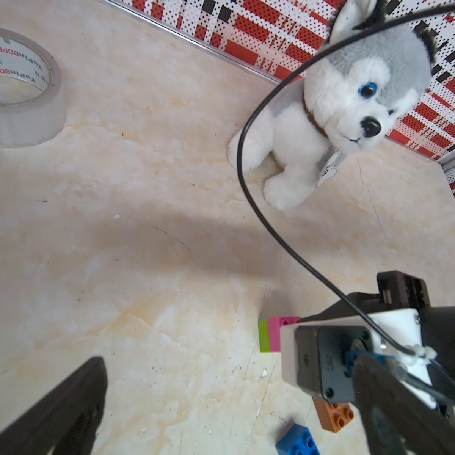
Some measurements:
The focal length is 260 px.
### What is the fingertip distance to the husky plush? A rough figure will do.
Something like 25 centimetres.

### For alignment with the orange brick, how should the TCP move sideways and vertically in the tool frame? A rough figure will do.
Adjust 11 centimetres right and 20 centimetres down.

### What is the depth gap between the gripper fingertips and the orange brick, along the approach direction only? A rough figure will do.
Around 9 centimetres forward.

